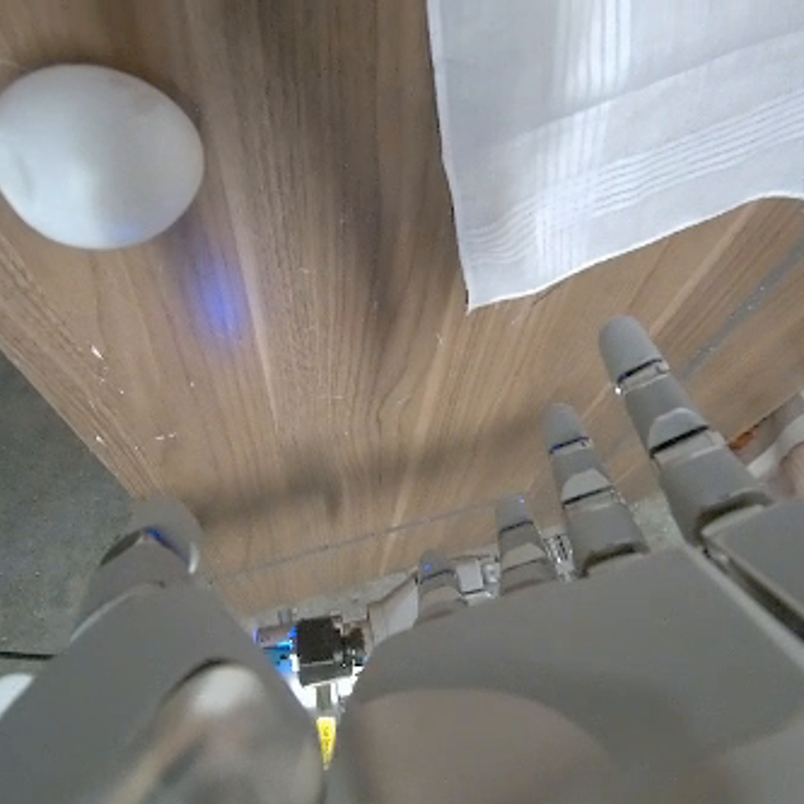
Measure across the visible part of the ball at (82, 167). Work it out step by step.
Actual span ≈ 4.9 cm
Endpoints: (39, 233), (140, 80)
Span in pixels = √((140 − 39)² + (233 − 80)²) = 183 px
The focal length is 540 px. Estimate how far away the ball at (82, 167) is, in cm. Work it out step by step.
Depth = focal length × actual span / span in pixels = 540 × 4.9 / 183 = 14.5 cm
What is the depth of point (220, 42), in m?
0.160
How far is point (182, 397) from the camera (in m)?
0.305
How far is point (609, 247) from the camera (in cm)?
29.9
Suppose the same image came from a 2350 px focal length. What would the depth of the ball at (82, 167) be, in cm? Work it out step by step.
Depth = focal length × actual span / span in pixels = 2350 × 4.9 / 183 = 62.9 cm
